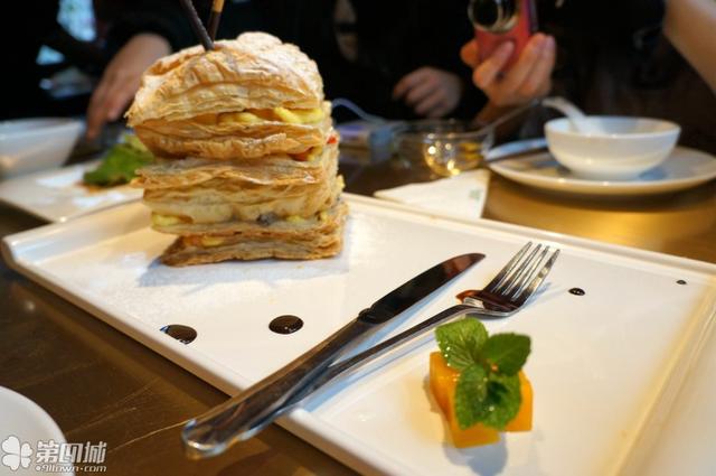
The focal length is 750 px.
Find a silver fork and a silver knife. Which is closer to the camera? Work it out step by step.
Silver fork: at (472, 305), depth ~ 36.2 cm
Silver knife: at (309, 365), depth ~ 31.0 cm
Compare the depths: 31.0 < 36.2
Closer to the camera: silver knife
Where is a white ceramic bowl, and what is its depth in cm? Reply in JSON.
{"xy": [612, 146], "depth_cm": 52.5}
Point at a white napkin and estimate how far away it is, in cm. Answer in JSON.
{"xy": [445, 195], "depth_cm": 54.1}
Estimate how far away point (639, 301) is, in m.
0.373
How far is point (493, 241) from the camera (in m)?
0.455
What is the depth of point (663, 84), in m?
0.734
